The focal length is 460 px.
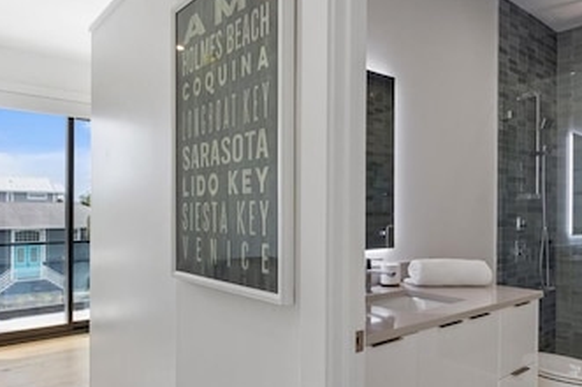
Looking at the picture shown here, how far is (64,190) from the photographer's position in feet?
14.3

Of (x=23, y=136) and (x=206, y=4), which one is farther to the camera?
(x=23, y=136)

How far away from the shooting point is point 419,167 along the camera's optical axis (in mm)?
2546

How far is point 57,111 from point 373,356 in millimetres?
4023

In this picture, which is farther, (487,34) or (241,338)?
(487,34)

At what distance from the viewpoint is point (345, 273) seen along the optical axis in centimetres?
113

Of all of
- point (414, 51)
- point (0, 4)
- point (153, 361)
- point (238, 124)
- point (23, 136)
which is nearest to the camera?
point (238, 124)

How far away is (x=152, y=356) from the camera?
6.45ft

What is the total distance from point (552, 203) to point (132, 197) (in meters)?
2.96

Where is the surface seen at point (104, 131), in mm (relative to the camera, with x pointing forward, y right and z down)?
(2487, -1062, -349)

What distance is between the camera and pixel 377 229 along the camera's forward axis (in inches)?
92.5

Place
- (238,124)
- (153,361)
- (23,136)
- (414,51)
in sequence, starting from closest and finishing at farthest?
(238,124) → (153,361) → (414,51) → (23,136)

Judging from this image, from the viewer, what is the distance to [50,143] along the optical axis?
429cm

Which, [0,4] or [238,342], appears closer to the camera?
[238,342]

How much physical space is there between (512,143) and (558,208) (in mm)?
768

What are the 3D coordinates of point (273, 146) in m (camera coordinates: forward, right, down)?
(1.24, -0.06, -0.12)

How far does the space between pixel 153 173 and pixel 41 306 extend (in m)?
3.23

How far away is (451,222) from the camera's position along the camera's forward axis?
270 cm

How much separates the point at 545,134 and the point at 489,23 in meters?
1.00

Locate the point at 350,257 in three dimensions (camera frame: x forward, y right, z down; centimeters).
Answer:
(114, 14, 16)

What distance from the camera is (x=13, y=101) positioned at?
395 centimetres

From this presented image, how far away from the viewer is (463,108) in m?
2.81

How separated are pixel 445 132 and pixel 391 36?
62cm
